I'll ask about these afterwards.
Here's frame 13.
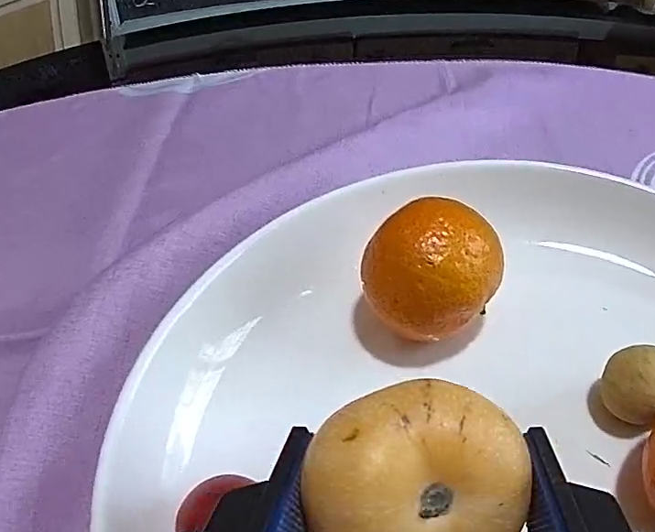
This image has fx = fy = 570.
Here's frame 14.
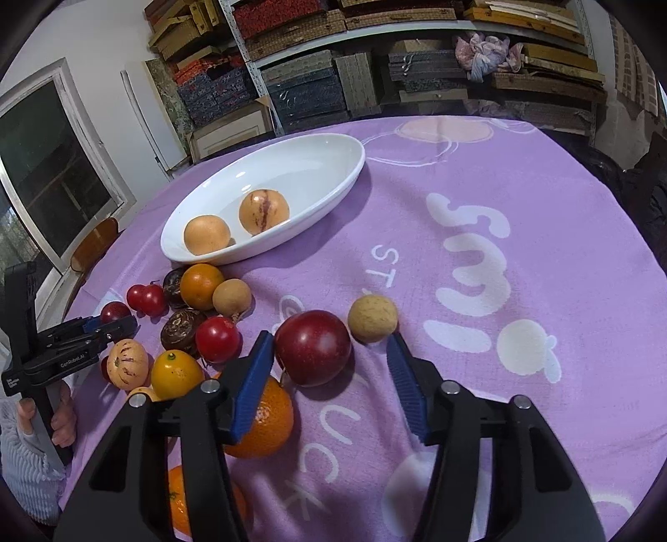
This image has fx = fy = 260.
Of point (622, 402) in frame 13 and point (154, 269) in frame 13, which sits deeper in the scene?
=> Point (154, 269) in frame 13 is farther.
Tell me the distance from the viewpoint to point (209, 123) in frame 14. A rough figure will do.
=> The depth is 1.32 m.
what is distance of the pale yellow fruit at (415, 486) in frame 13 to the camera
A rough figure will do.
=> The pale yellow fruit at (415, 486) in frame 13 sits about 0.09 m away.
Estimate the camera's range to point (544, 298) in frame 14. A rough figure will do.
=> I'd estimate 0.12 m.
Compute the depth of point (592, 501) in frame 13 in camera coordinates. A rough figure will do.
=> Point (592, 501) in frame 13 sits about 0.08 m away.
